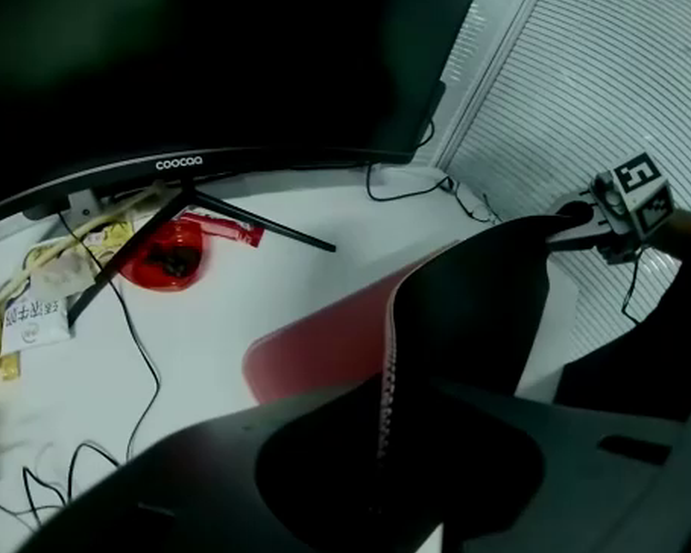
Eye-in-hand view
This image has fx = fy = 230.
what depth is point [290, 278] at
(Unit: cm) about 27.2 centimeters
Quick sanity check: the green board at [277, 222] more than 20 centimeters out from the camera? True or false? not in this picture
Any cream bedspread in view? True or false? false
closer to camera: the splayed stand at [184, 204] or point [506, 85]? the splayed stand at [184, 204]
